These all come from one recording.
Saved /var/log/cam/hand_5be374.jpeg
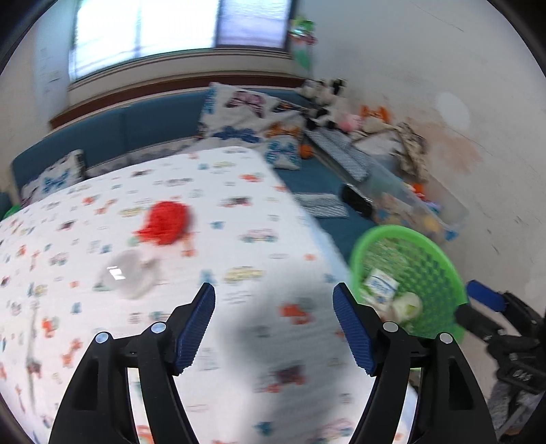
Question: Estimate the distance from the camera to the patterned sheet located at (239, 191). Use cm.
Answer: 38

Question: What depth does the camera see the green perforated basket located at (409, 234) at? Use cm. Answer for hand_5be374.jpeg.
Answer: 35

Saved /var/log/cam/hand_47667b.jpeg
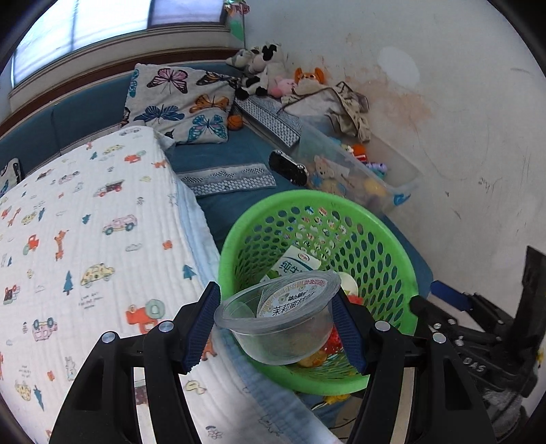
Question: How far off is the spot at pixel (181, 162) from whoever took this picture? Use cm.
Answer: 79

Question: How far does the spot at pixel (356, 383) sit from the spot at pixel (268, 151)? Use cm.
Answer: 94

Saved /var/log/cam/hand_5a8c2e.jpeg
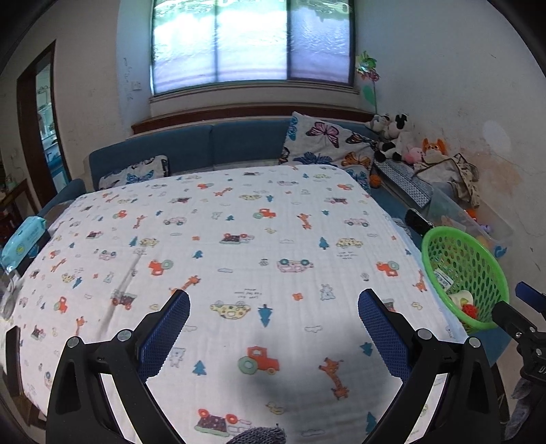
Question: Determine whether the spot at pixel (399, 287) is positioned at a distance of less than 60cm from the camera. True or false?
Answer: true

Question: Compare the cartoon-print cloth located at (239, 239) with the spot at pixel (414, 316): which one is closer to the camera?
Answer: spot at pixel (414, 316)

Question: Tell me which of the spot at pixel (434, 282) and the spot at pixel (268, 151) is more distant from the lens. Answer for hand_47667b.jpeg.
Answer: spot at pixel (268, 151)

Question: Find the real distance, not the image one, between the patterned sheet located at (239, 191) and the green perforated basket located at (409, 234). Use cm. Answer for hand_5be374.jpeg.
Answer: 35

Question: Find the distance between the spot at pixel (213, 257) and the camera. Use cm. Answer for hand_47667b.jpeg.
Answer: 22

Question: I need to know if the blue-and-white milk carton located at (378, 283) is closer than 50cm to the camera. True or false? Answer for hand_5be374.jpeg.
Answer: true

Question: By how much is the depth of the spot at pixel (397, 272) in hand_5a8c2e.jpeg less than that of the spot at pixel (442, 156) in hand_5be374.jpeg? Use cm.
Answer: 36

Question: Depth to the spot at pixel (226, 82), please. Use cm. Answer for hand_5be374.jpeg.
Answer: 113

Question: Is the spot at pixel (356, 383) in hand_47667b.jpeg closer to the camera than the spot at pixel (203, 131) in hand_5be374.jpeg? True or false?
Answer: true

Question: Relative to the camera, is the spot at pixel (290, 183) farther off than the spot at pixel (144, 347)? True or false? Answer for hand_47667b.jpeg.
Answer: true

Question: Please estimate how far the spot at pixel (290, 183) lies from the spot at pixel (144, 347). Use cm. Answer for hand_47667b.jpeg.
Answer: 78

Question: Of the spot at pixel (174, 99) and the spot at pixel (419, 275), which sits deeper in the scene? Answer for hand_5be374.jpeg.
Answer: spot at pixel (174, 99)

